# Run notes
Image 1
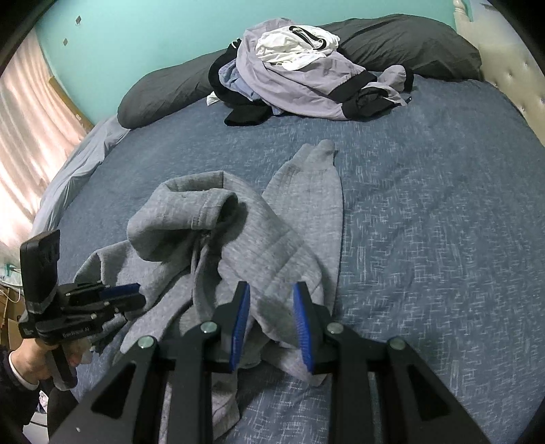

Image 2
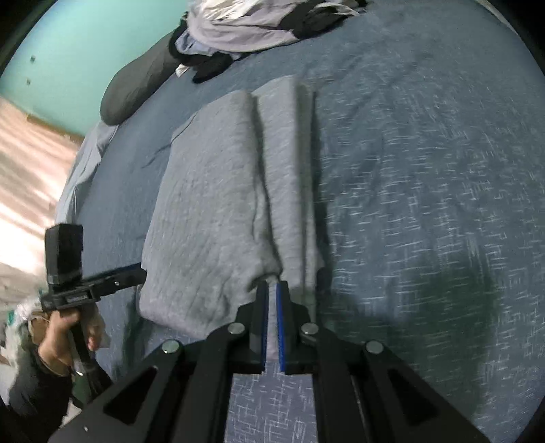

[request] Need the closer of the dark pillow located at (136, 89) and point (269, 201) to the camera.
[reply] point (269, 201)
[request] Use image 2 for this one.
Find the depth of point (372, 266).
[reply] 14 cm
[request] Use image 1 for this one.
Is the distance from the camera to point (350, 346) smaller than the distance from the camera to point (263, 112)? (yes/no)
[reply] yes
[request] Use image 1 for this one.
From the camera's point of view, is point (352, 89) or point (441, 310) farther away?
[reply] point (352, 89)
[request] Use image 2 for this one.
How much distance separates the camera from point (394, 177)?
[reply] 15 cm
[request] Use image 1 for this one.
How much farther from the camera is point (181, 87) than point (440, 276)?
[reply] 51 cm
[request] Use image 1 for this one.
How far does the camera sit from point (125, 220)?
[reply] 41 cm
